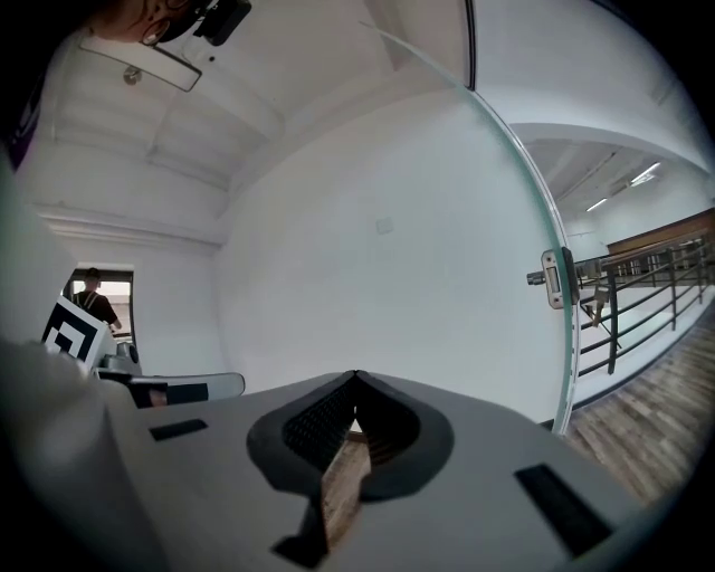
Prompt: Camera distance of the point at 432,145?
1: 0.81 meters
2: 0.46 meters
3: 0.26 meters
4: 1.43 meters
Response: 1

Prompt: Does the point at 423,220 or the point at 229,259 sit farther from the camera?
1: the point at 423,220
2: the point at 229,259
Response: 2

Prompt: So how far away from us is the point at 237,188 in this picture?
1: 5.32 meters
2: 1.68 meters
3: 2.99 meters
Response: 2

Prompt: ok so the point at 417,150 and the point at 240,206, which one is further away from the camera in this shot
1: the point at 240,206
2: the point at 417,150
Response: 1

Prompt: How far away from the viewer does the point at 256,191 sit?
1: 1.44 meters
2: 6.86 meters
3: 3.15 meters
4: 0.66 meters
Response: 1

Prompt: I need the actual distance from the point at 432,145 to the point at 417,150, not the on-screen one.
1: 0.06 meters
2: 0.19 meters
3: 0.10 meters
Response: 3

